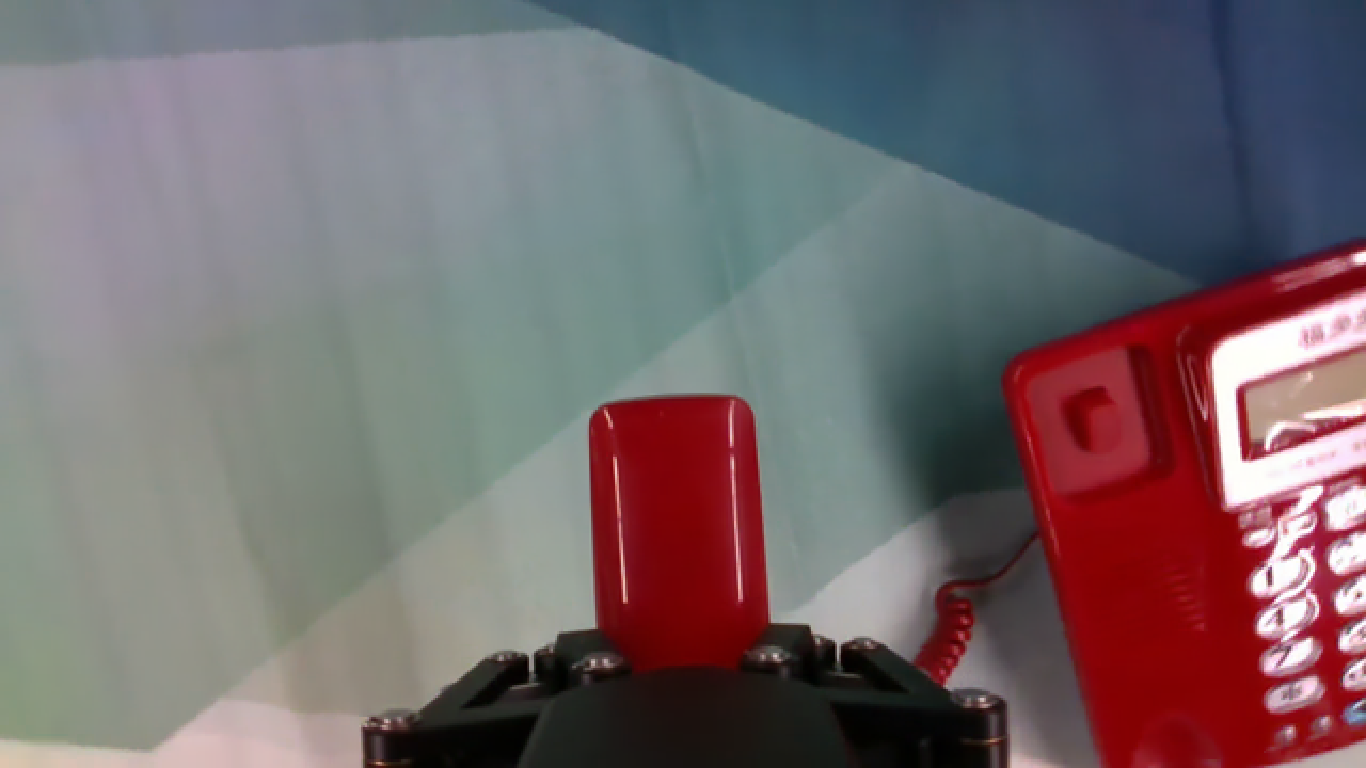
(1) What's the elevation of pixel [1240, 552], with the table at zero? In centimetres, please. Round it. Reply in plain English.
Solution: It's 5 centimetres up.
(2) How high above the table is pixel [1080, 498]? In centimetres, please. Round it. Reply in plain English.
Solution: Its height is 5 centimetres.
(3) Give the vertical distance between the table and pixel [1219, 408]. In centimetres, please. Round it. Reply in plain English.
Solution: It's 6 centimetres up.
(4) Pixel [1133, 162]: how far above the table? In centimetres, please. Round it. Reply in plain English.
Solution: It's 0 centimetres up.
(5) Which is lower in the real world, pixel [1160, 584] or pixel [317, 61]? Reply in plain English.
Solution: Pixel [317, 61] is lower.
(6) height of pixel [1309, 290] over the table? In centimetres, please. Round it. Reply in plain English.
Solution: It's 6 centimetres up.
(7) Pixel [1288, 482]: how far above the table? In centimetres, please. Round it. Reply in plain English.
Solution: It's 5 centimetres up.
